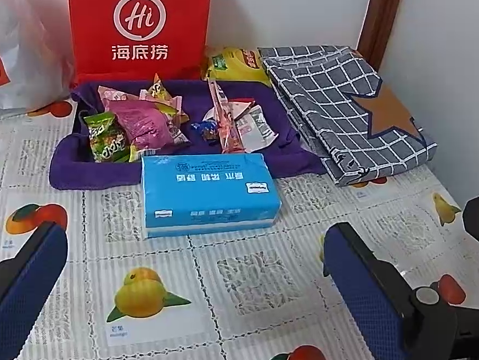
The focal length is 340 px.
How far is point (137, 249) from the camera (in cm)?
36.7
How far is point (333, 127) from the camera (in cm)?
53.5
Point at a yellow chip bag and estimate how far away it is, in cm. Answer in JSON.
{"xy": [233, 64], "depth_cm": 64.4}
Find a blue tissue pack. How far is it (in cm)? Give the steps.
Location: (190, 192)
Opposite edges: (143, 197), (276, 190)
Span in the image = √((276 - 143)² + (197 - 190)²) = 133 px
True span ≈ 15.2 cm
Depth = focal length · true span / span in the image = 340 · 15.2 / 133 = 38.9 cm
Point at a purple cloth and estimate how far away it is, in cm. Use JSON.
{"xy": [74, 167], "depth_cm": 41.0}
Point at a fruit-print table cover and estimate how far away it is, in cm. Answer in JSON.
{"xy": [157, 346], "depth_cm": 27.6}
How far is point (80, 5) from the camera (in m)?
0.479
